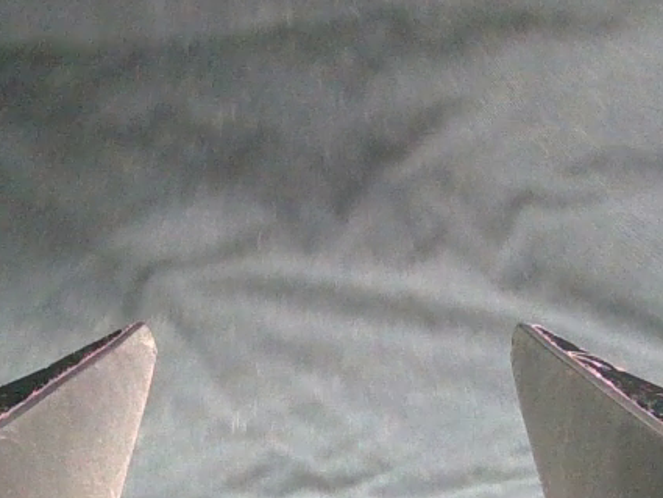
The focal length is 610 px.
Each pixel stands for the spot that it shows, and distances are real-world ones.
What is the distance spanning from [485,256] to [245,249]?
83mm

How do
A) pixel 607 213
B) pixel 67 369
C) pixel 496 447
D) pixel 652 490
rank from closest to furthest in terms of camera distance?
pixel 652 490, pixel 67 369, pixel 607 213, pixel 496 447

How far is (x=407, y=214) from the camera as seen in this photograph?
0.18 m

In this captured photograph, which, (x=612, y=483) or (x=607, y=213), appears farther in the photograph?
(x=607, y=213)

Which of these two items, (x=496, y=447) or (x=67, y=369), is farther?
(x=496, y=447)

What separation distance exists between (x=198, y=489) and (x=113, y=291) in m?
0.10

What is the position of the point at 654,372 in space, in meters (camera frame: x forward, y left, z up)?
(0.302, -0.162, -0.062)

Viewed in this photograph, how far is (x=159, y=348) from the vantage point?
0.571ft

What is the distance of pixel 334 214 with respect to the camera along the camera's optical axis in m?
0.17

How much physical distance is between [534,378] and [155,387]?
11.0 cm

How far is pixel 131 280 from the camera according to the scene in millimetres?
156

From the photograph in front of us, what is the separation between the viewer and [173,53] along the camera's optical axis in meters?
0.13

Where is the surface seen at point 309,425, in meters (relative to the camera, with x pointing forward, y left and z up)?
(0.223, 0.008, -0.065)

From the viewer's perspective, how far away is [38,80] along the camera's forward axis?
120mm

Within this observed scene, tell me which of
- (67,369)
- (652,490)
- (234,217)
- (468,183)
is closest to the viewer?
(652,490)

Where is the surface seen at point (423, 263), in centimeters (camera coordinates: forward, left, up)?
(19.3, -2.9, -0.4)

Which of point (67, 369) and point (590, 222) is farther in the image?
point (590, 222)

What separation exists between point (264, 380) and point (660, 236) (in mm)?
159

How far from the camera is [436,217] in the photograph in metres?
0.18

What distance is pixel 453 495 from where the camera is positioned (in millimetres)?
305

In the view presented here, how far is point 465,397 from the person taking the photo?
252mm

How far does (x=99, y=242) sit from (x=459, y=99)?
97mm

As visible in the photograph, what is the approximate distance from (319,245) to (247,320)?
1.24 inches
